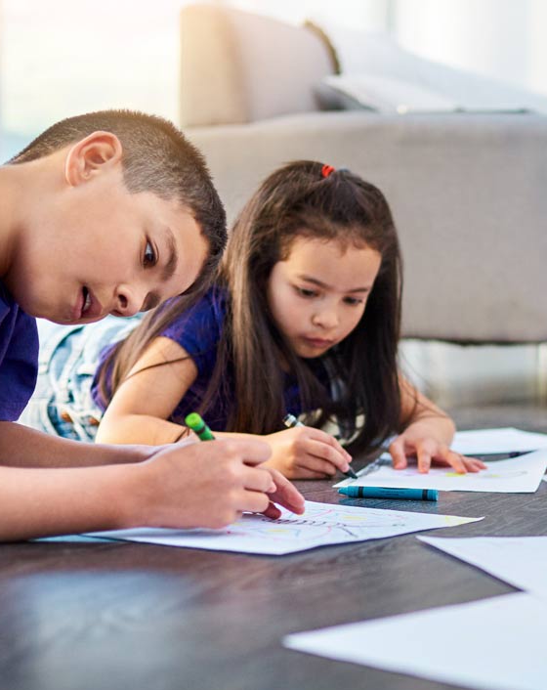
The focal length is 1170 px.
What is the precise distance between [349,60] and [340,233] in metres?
1.60

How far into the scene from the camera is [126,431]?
4.75 ft

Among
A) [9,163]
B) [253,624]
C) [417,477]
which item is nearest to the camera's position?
[253,624]

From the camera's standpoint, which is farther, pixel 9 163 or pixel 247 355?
pixel 247 355

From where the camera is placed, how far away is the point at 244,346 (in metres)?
1.54

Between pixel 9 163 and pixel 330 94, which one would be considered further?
pixel 330 94

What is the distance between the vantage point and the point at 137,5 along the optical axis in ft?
12.4

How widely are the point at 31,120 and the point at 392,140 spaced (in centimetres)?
123

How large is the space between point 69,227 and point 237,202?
1604mm

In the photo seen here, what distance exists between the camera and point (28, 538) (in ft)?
2.82

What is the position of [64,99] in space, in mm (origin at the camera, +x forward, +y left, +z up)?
(3494, 627, 739)

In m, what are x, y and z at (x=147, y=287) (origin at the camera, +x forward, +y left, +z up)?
(1.02, 0.11, 0.05)

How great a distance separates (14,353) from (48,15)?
2486mm

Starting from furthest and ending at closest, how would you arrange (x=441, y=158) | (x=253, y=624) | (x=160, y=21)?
(x=160, y=21) → (x=441, y=158) → (x=253, y=624)

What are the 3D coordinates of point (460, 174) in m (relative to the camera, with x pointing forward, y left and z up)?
(2.60, -0.41, 0.38)

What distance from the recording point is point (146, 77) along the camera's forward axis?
385 cm

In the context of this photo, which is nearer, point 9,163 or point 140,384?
point 9,163

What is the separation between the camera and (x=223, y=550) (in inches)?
33.5

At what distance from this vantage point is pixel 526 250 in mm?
2562

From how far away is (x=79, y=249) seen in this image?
0.98 meters

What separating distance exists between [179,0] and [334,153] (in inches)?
63.3

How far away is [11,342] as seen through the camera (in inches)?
44.5

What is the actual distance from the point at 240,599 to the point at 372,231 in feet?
3.07
